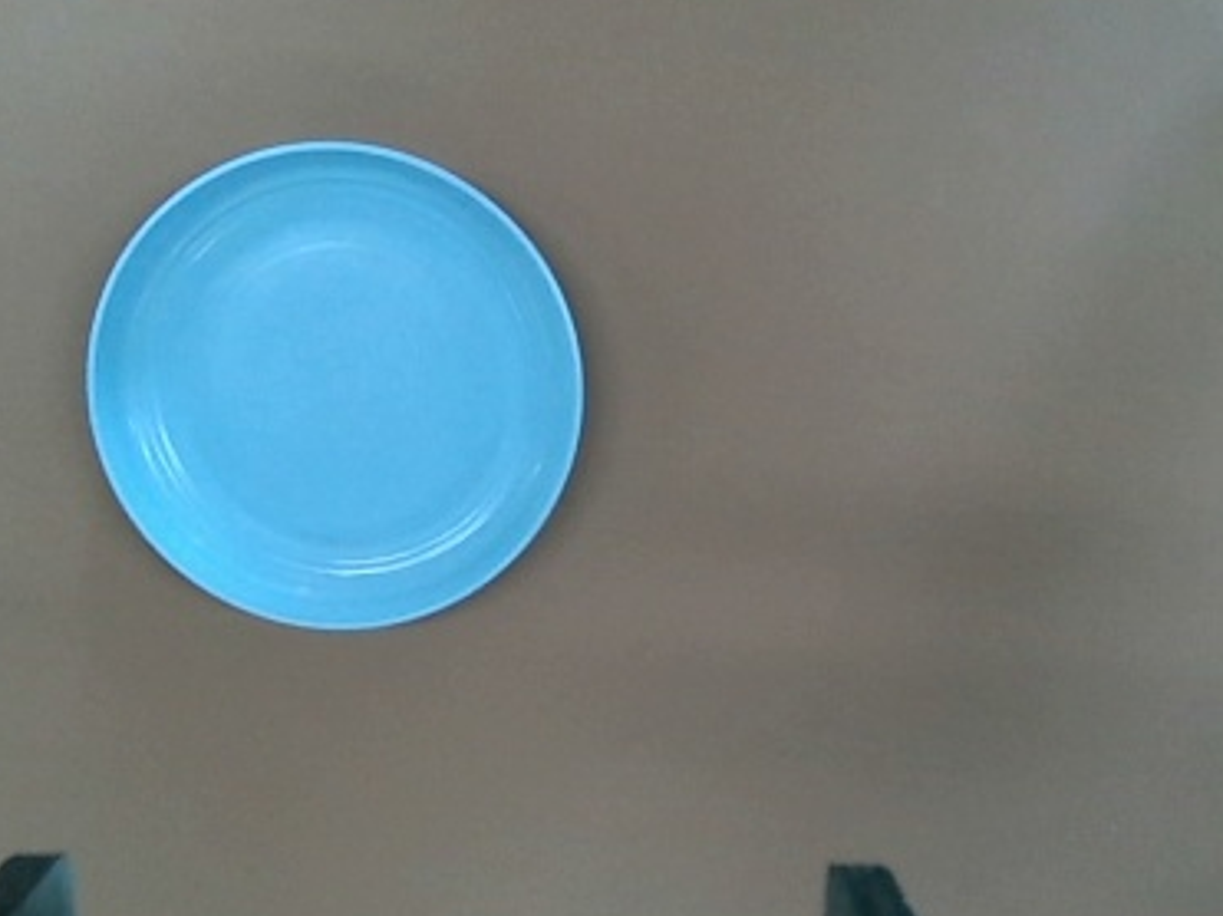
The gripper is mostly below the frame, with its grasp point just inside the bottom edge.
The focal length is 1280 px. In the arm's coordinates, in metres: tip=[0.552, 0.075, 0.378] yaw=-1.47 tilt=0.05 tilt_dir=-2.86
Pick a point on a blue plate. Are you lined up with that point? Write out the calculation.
Blue plate: pixel (334, 387)
Spot straight below the gripper: (502, 425)
Gap right in the picture ≈ -0.070 m
Gap up in the picture ≈ 0.016 m
Picture right, in the arm's axes = (cos(yaw), sin(yaw)) = (cos(-1.47), sin(-1.47)) = (0.101, -0.995)
Picture up, in the arm's axes = (-sin(yaw), cos(yaw)) = (0.995, 0.101)
Move = gap right · picture right + gap up · picture up = -0.070 · (0.101, -0.995) + 0.016 · (0.995, 0.101) = (0.009, 0.071) m
Goal = tip + move = (0.552, 0.075) + (0.009, 0.071) = (0.561, 0.146) m
Distance to move = √(0.009² + 0.071²) = 0.072 m
Lined up (within 0.02 m)? 0.072 ≥ 0.02, so no
